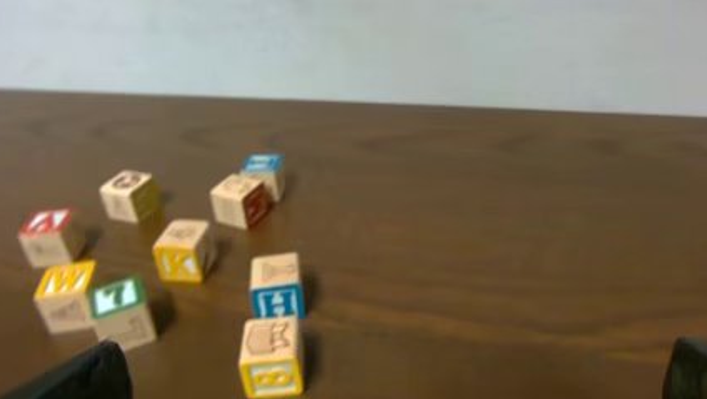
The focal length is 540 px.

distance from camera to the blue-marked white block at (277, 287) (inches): 13
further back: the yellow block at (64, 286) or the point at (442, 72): point at (442, 72)
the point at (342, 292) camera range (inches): 14
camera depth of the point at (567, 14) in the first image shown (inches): 20
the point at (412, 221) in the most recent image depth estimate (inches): 17
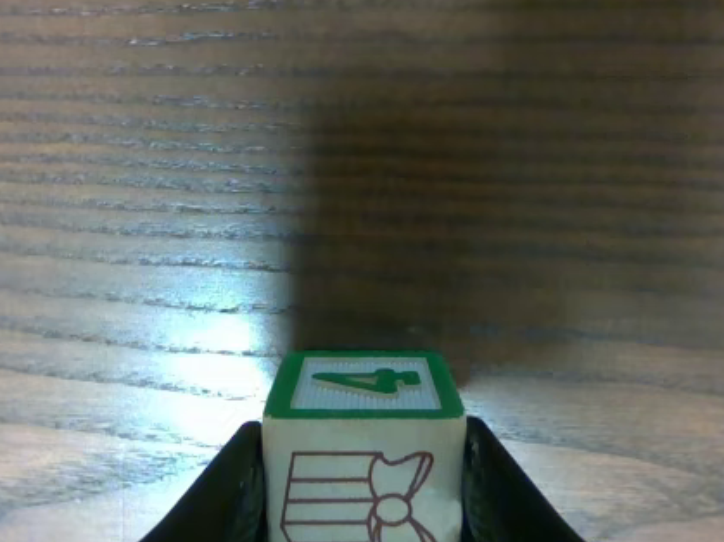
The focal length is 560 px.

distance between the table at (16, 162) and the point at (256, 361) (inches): 2
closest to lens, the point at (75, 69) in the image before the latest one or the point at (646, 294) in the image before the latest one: point at (646, 294) in the image before the latest one
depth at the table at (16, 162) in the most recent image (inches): 4
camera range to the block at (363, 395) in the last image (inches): 3
